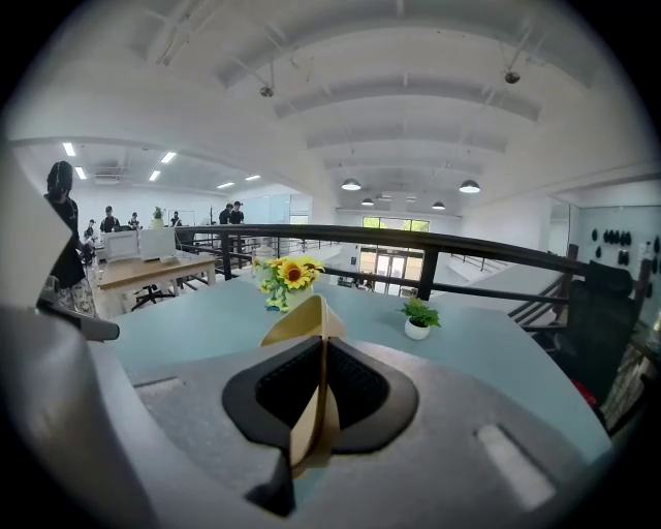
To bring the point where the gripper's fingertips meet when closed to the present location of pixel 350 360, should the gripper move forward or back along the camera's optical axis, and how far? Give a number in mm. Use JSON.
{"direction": "back", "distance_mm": 29}

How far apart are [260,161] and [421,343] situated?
3.991 meters

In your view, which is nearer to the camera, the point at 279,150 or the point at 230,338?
the point at 230,338

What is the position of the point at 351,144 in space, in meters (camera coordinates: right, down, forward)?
(0.705, -3.270, 3.729)

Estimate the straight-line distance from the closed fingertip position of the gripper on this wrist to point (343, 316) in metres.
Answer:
0.364

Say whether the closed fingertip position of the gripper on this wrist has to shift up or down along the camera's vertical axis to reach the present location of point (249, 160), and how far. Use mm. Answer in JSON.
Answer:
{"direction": "up", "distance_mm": 2157}

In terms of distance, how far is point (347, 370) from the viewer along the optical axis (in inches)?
3.13

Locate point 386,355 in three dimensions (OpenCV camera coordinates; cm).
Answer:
(3.4, 5.3, 7.7)

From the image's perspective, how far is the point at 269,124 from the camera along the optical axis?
2.772 metres

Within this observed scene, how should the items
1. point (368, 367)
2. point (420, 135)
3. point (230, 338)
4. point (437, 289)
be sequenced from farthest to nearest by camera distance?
point (420, 135) > point (437, 289) > point (230, 338) > point (368, 367)

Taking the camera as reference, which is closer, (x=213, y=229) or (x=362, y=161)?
(x=213, y=229)

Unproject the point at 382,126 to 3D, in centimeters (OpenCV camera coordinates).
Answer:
(136.5, -327.6, 297.6)

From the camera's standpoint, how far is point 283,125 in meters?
3.096

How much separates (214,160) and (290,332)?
3395 mm

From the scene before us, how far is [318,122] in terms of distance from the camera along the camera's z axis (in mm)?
3098

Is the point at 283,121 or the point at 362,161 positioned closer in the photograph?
the point at 283,121

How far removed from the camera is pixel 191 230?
137.6cm

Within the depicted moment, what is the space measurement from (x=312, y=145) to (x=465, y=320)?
514.5 cm

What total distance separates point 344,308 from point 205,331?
0.409 metres

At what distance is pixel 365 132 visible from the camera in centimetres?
329.8

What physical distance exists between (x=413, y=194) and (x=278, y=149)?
4806 mm

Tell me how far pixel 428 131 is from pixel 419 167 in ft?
4.416

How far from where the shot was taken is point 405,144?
10.900 feet

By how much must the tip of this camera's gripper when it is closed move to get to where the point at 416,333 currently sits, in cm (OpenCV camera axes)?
(22.6, 12.1, 22.3)

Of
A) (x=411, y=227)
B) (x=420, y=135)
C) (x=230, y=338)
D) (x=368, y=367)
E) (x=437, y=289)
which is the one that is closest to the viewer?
(x=368, y=367)

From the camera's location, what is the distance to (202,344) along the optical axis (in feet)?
0.908

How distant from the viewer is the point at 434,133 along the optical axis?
269.4cm
